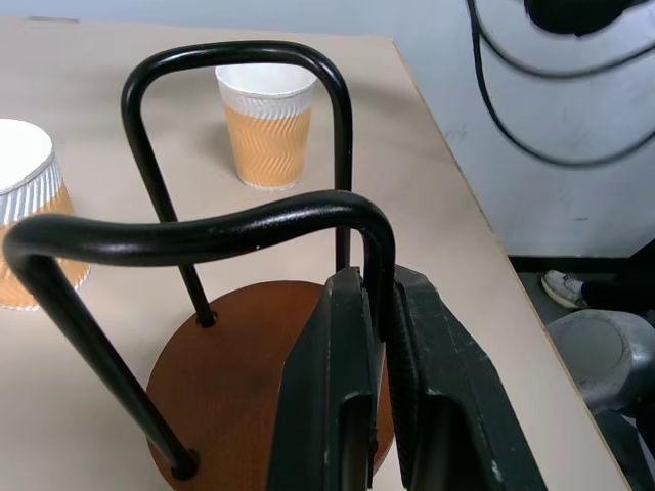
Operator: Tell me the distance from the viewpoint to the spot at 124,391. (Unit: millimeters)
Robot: 105 millimeters.
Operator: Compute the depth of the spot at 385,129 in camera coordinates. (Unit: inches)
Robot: 15.8 inches.
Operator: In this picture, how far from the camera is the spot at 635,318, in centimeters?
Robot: 37.0 centimeters.
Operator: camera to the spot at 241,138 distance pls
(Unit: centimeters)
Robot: 29.4 centimeters.
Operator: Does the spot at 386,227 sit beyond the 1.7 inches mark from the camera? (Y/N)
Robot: Y.
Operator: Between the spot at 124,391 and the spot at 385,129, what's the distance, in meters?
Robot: 0.352 meters.
